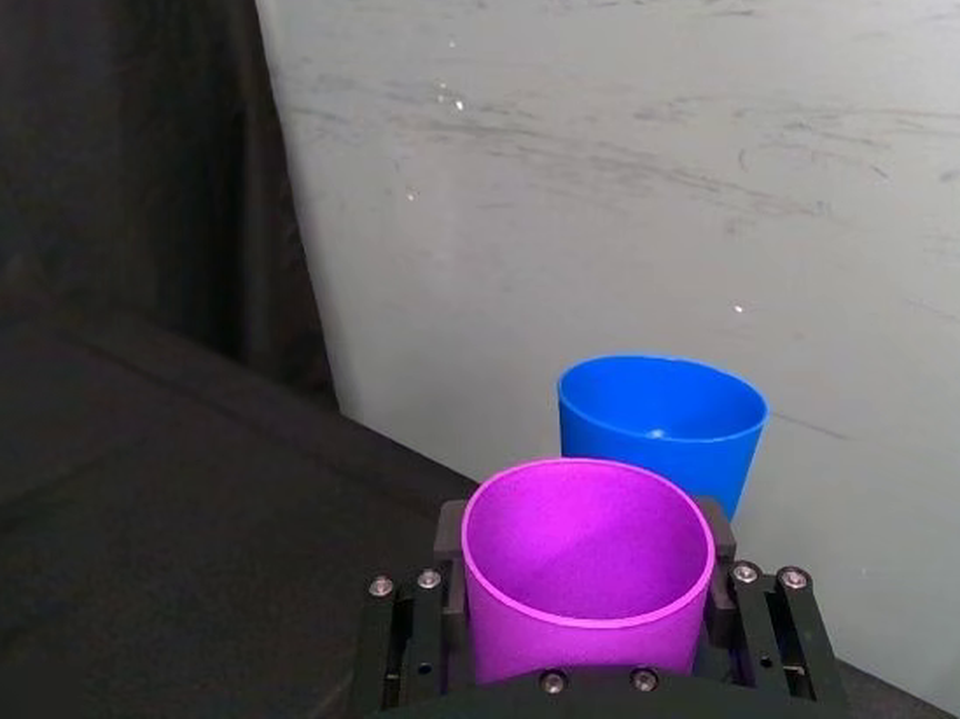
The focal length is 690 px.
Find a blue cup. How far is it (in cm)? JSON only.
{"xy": [674, 417], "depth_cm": 24.6}
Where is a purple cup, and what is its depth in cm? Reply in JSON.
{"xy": [588, 551], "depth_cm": 16.6}
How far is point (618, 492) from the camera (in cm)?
16.0
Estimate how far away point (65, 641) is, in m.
0.335
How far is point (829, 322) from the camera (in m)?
0.544
